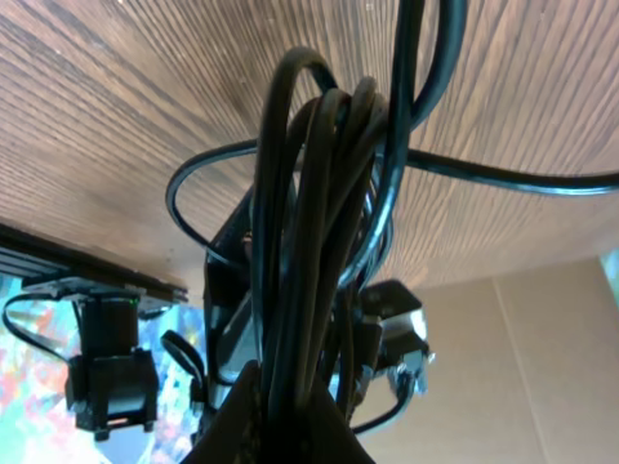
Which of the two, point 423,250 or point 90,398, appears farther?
point 423,250

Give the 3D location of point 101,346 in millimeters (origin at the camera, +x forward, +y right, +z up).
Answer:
(430, -221, -121)

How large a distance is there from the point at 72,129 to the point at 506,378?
0.916m

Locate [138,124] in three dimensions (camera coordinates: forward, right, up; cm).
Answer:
(23.0, -9.6, 6.1)

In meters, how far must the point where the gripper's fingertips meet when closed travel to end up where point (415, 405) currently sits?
0.897

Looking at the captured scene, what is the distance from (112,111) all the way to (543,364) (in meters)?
0.936

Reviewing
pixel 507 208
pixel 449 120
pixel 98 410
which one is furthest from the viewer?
pixel 507 208

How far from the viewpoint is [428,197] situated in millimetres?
412

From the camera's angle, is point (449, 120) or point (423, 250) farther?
point (423, 250)

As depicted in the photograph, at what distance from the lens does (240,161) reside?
0.288m

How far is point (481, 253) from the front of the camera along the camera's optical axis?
68.4cm

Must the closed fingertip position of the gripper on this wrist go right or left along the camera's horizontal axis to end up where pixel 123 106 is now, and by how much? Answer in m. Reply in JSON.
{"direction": "left", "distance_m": 0.091}

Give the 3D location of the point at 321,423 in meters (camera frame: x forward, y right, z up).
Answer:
(0.064, 0.002, -0.029)

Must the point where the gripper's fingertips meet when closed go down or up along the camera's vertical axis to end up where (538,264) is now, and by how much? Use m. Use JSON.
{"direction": "down", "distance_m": 0.033}

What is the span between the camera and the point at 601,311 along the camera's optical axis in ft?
2.885

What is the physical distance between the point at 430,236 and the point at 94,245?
0.392 metres

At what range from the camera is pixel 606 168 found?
412mm

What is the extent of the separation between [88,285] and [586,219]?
63.1cm

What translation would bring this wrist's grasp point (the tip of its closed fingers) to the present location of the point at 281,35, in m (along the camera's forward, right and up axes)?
(0.092, -0.006, 0.122)

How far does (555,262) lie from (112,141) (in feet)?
2.940

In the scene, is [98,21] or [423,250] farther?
[423,250]

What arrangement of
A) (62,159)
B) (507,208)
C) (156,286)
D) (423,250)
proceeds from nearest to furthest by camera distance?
1. (62,159)
2. (507,208)
3. (156,286)
4. (423,250)

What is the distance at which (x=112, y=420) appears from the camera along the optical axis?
1.319 ft

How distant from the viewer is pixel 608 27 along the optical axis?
8.69 inches

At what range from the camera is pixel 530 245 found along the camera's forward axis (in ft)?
2.257

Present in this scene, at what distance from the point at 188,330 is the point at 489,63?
3.178 ft

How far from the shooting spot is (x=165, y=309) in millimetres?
593
